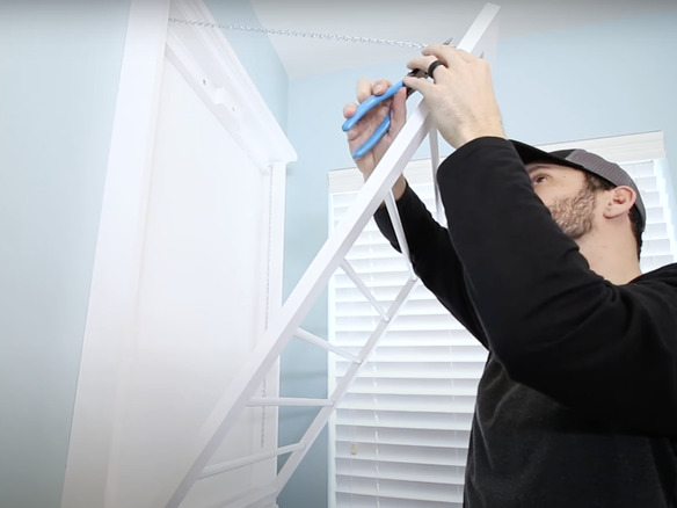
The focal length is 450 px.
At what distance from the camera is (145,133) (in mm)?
770

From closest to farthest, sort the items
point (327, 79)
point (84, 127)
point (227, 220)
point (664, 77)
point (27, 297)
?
point (27, 297) → point (84, 127) → point (227, 220) → point (664, 77) → point (327, 79)

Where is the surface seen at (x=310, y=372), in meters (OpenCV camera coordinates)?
(-0.10, 0.41, 1.54)

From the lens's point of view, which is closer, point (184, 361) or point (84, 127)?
point (84, 127)

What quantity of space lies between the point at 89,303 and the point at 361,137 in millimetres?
539

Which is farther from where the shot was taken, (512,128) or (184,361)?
(512,128)

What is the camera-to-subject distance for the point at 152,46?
0.83 metres

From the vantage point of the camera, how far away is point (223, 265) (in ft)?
4.09

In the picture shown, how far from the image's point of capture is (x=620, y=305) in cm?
47

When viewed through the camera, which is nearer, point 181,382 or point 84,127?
point 84,127

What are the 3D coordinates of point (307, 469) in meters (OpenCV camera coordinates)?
(-0.10, 0.71, 1.47)

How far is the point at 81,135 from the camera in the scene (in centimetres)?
72

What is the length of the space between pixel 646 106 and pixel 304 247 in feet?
3.93

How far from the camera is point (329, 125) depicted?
1.75m

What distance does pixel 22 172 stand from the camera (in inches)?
23.8

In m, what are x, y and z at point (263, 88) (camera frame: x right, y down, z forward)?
(-0.26, -0.58, 1.54)

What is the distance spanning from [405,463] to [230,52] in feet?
4.32

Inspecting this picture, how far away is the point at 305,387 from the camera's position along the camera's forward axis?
1539 millimetres

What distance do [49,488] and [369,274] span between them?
1.16 metres

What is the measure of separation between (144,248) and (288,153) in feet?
2.75

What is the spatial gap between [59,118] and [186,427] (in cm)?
71

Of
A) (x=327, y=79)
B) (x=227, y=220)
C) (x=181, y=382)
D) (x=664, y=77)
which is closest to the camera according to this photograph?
(x=181, y=382)

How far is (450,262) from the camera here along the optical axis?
93 centimetres
